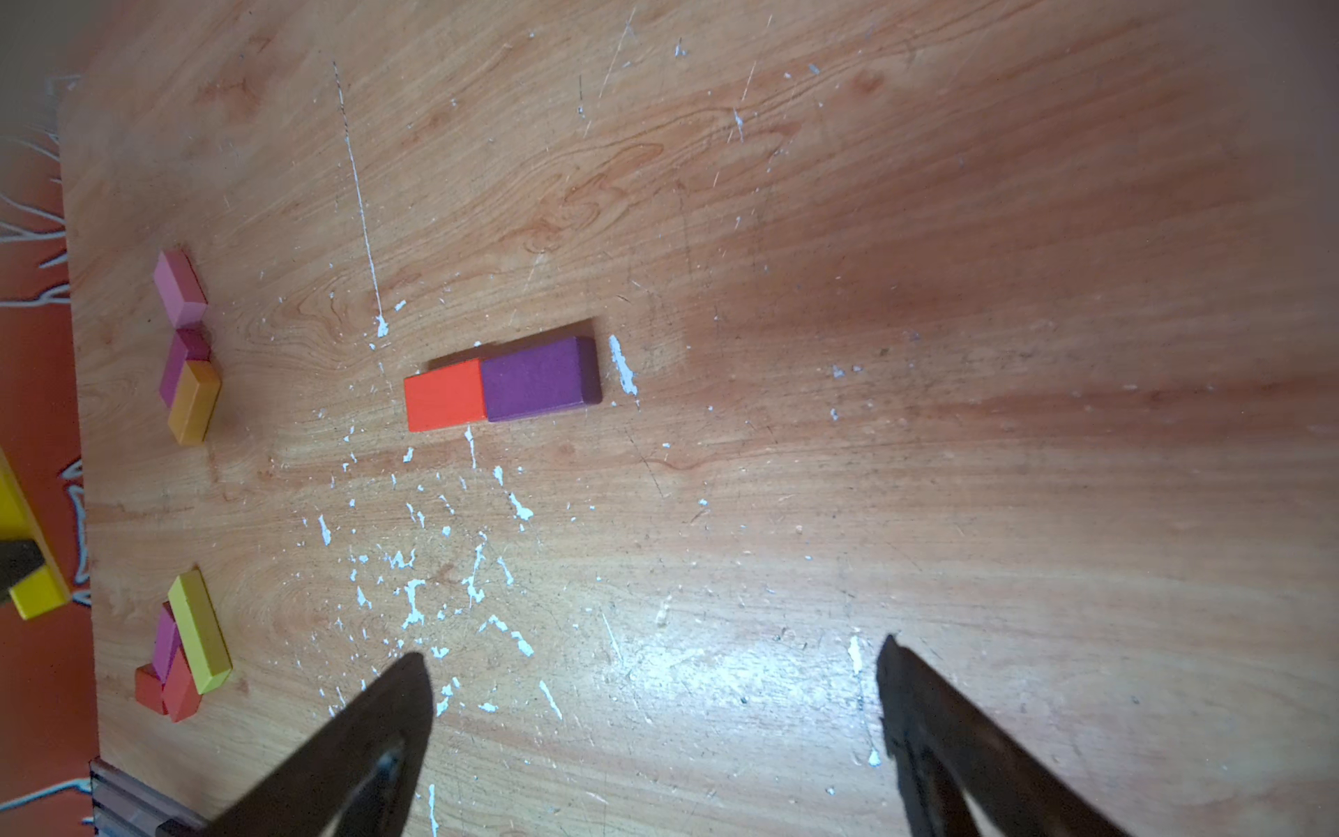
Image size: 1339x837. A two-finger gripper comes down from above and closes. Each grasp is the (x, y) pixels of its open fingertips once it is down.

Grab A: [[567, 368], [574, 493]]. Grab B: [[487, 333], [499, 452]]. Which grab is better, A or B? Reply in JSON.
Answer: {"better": "B", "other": "finger_hits_object"}

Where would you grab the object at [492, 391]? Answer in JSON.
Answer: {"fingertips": [[495, 338], [504, 445]]}

